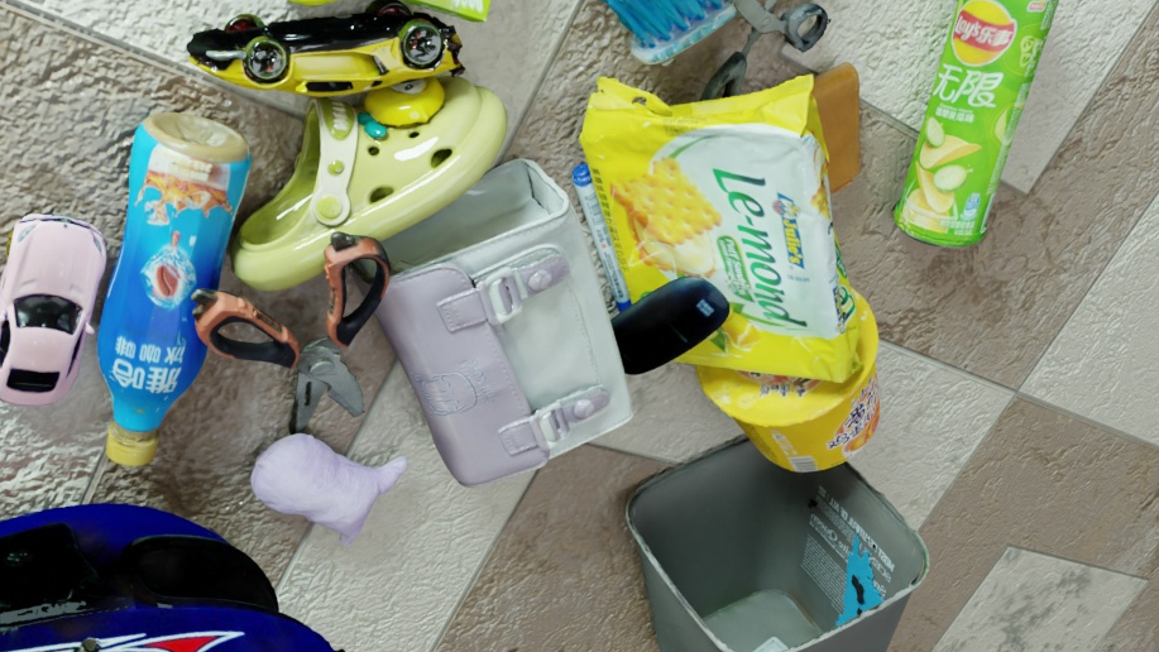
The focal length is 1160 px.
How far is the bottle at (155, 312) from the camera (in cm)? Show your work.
Opposite edges: (199, 116), (122, 465)
Physical span across the view ≈ 21.2 cm
Span in the image = √((199 − 122)² + (465 − 116)²) = 357 px
Depth = focal length × physical span ÷ span in the image = 1160 × 21.2 ÷ 357 = 68.9 cm
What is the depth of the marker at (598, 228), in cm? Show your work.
Opposite edges: (577, 165), (623, 310)
Physical span across the view ≈ 11.0 cm
Span in the image = √((623 − 577)² + (310 − 165)²) = 152 px
Depth = focal length × physical span ÷ span in the image = 1160 × 11.0 ÷ 152 = 83.9 cm
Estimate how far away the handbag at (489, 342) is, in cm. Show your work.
Opposite edges: (451, 202), (567, 452)
Physical span across the view ≈ 18.8 cm
Span in the image = √((567 − 451)² + (452 − 202)²) = 276 px
Depth = focal length × physical span ÷ span in the image = 1160 × 18.8 ÷ 276 = 79.0 cm
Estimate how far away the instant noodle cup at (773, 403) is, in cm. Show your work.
Opposite edges: (706, 395), (874, 315)
Physical span across the view ≈ 14.7 cm
Span in the image = √((874 − 706)² + (395 − 315)²) = 186 px
Depth = focal length × physical span ÷ span in the image = 1160 × 14.7 ÷ 186 = 91.7 cm
